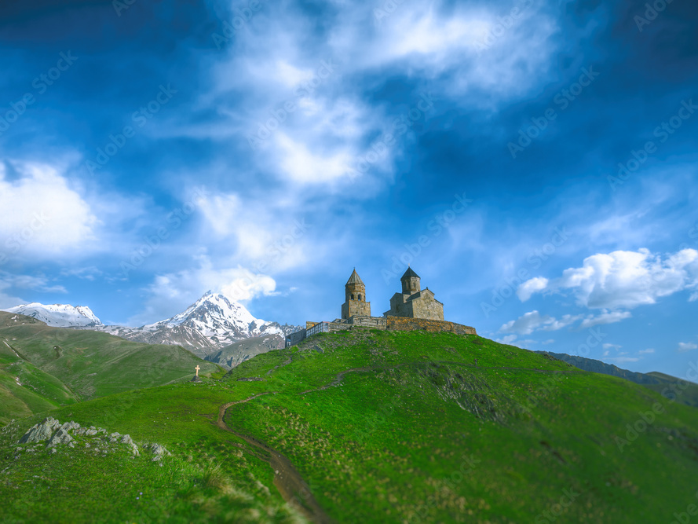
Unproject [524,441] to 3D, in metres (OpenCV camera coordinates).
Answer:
(16.44, 17.25, 33.20)

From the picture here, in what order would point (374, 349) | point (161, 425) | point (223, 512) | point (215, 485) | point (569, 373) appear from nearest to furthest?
point (223, 512)
point (215, 485)
point (161, 425)
point (569, 373)
point (374, 349)

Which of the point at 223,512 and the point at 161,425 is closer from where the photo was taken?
the point at 223,512

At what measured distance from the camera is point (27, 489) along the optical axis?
20734 millimetres

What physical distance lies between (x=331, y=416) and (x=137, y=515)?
82.7 ft

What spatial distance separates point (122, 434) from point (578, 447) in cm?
4149

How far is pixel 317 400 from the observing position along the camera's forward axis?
1864 inches

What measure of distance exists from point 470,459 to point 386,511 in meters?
11.1

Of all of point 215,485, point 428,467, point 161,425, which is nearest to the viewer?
point 215,485

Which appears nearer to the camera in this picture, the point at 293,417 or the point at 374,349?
the point at 293,417

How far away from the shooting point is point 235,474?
2705 cm

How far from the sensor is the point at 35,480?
72.3 feet

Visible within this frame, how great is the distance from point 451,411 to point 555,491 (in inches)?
713

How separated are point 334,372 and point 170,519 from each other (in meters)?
40.3

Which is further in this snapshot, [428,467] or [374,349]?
[374,349]

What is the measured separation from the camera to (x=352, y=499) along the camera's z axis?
24.8 metres

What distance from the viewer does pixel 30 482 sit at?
21647mm

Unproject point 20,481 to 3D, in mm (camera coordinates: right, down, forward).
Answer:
(-21264, 14394, 21701)

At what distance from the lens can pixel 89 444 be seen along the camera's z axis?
2856 centimetres

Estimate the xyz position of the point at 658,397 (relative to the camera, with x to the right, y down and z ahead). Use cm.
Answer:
(3097, 1396, 3602)

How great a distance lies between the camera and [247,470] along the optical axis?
1096 inches

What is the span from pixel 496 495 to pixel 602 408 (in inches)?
822

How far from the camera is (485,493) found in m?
26.0
